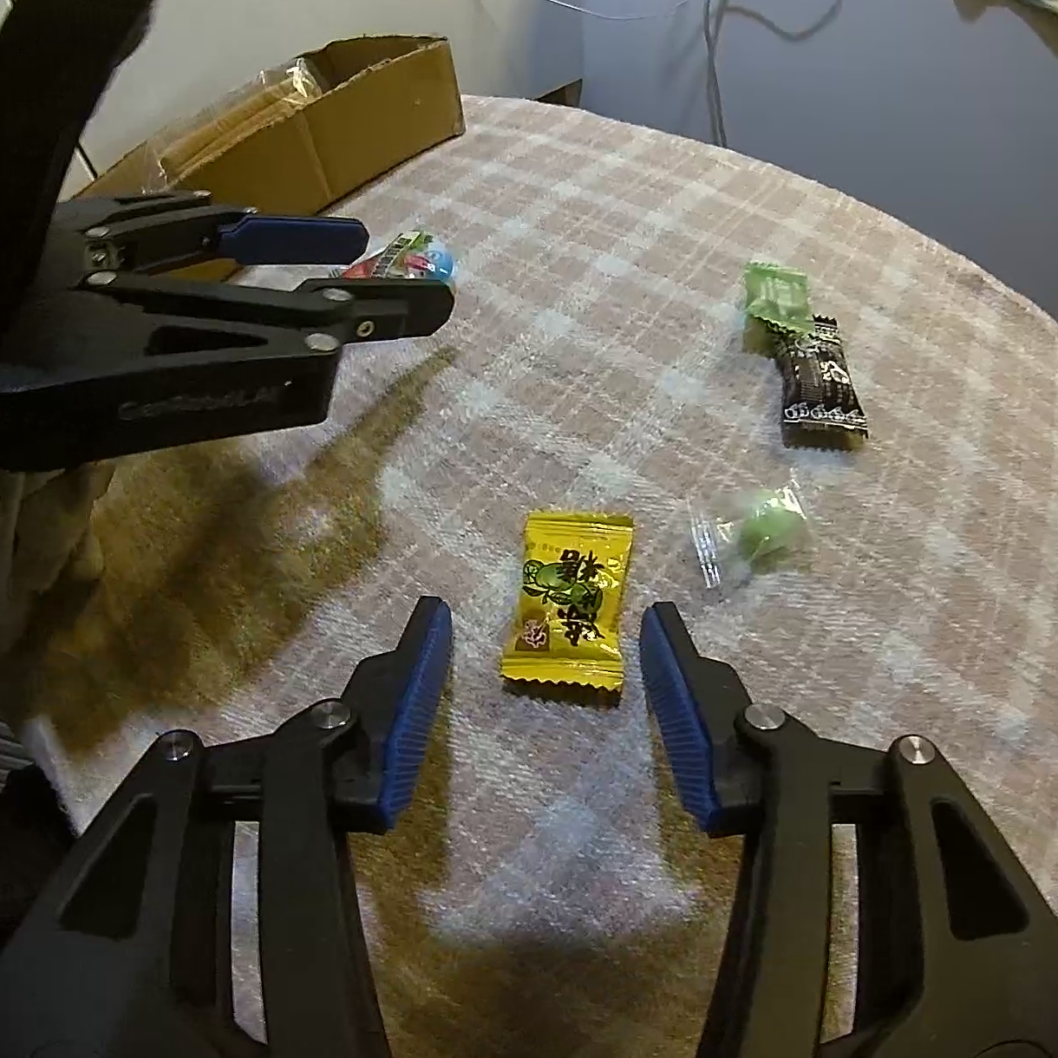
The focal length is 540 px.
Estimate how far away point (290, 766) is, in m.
0.061
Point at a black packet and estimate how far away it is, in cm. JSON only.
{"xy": [823, 391], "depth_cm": 14.3}
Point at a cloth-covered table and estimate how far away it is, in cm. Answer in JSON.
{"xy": [623, 192], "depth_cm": 21.7}
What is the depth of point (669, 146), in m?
0.241
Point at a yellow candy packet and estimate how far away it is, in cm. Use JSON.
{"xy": [567, 608], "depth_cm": 12.1}
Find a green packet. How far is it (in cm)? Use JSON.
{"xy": [775, 296], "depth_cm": 17.1}
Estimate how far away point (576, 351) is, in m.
0.171
